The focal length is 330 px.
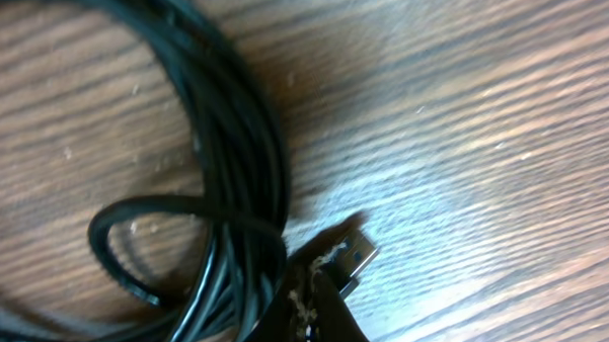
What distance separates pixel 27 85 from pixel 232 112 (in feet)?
0.192

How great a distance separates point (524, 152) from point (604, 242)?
0.176 ft

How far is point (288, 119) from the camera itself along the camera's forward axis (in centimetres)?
9.9

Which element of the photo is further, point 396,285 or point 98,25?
point 396,285

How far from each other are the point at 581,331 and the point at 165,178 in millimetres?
176

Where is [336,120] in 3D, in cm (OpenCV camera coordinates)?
(1.0, -1.5, 10.0)

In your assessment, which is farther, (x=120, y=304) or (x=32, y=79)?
(x=120, y=304)

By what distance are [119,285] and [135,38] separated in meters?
0.087

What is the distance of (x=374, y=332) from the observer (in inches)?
5.24

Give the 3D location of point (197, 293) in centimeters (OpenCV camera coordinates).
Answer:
(-3.6, 4.1, 11.0)

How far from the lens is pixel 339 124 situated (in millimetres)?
100

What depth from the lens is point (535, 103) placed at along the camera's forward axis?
9.8 centimetres

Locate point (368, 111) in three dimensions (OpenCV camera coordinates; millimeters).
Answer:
(19, -18, 99)

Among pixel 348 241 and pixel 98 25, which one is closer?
pixel 98 25

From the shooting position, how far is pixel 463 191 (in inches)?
4.31

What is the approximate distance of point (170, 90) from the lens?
95mm

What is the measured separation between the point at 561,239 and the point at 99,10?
0.545 feet

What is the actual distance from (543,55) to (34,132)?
0.499ft

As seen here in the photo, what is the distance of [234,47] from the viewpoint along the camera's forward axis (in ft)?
0.299

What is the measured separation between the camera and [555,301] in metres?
0.129

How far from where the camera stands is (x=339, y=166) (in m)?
0.105
